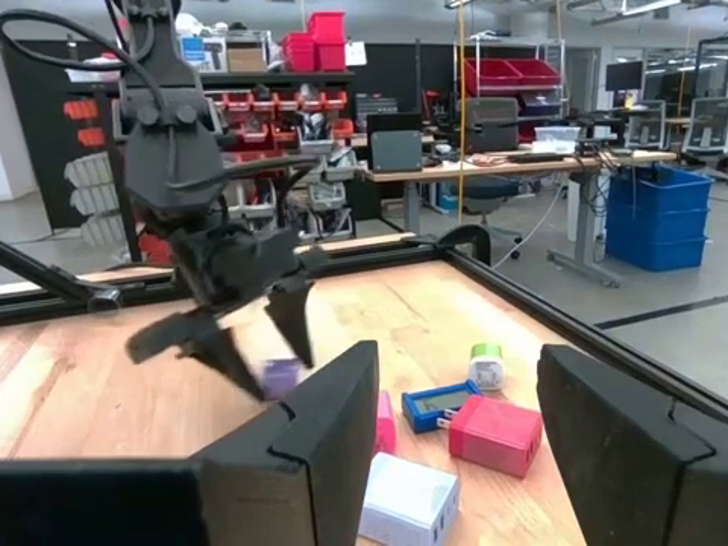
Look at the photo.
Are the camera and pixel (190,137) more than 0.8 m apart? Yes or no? No
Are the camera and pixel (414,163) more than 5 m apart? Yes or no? No
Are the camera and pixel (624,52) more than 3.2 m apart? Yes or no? Yes
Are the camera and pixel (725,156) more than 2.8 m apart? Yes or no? Yes
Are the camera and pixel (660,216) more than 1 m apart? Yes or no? Yes
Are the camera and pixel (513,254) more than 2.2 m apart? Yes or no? Yes
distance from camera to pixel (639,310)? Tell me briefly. Roughly 2.32 m.
